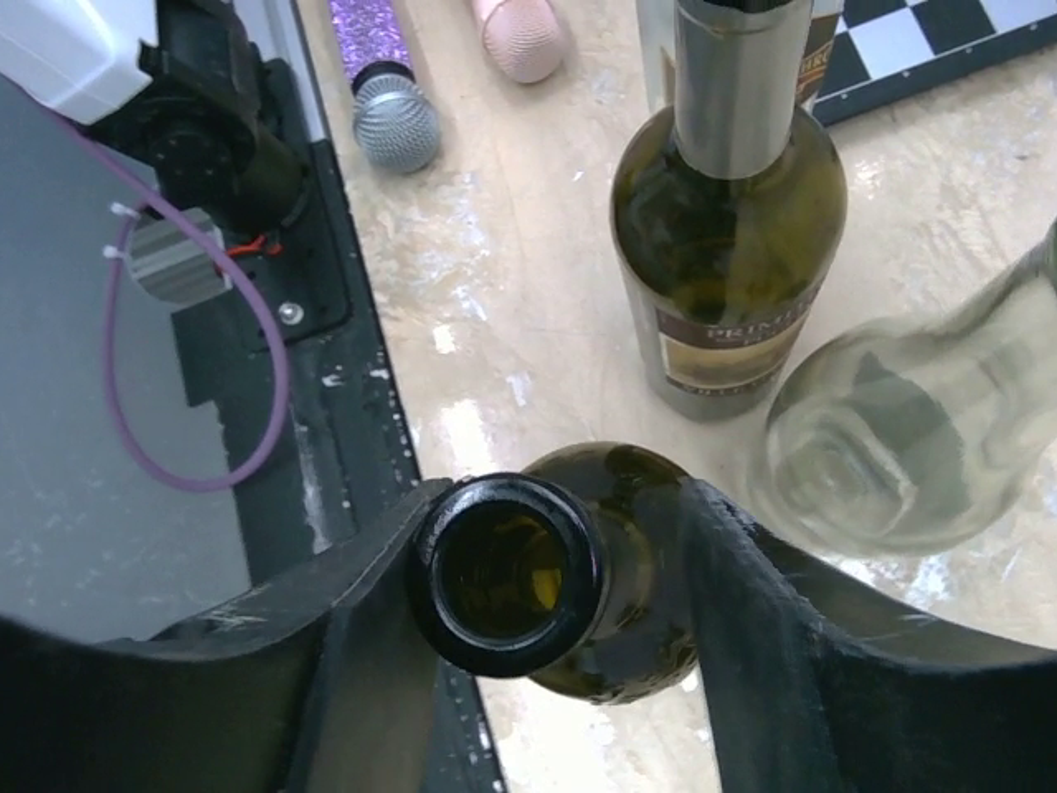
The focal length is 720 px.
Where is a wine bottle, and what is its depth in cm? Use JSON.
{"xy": [730, 174], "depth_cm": 17.8}
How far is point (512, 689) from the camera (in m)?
0.379
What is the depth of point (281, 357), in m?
0.393
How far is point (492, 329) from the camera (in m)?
0.424
